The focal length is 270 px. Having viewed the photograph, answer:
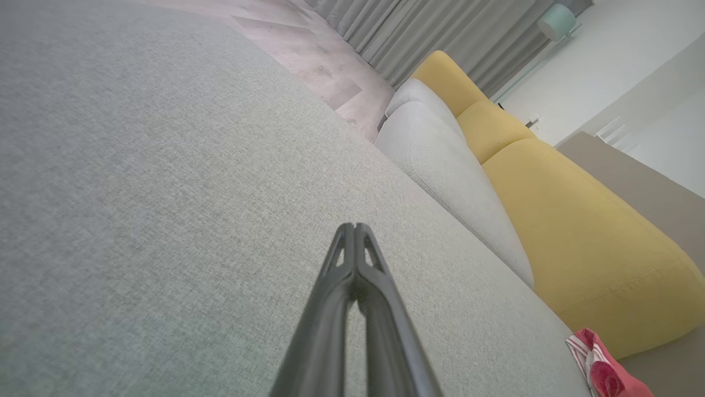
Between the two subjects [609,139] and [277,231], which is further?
[609,139]

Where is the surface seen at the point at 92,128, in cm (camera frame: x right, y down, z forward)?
(-15.0, -4.7, 14.8)

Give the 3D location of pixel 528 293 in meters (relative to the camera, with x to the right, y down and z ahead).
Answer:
(0.316, 0.150, 0.474)

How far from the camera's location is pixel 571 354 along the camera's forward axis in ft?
1.401

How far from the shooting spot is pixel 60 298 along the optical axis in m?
0.102

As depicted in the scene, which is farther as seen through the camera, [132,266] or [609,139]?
[609,139]

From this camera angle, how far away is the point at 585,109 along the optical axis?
168.0cm

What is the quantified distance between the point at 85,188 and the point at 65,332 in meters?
0.070

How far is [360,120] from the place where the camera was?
171.7 cm

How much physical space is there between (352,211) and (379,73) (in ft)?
11.920

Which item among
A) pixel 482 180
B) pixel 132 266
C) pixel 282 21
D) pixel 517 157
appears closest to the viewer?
pixel 132 266

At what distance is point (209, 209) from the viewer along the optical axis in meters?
0.165

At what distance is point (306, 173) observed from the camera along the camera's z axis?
0.248 meters

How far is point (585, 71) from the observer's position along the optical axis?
77.75 inches

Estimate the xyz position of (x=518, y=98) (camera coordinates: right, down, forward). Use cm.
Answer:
(165.3, -111.0, 263.2)

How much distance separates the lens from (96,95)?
16.3 centimetres

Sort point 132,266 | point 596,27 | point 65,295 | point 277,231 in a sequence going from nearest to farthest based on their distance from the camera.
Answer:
point 65,295 → point 132,266 → point 277,231 → point 596,27

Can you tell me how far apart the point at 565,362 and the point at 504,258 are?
35.7 centimetres

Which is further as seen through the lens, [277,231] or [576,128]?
[576,128]

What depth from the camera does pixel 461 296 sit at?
0.946 ft

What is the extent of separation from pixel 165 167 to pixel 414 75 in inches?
114.83

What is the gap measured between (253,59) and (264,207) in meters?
0.259

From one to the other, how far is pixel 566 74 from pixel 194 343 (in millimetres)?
3028
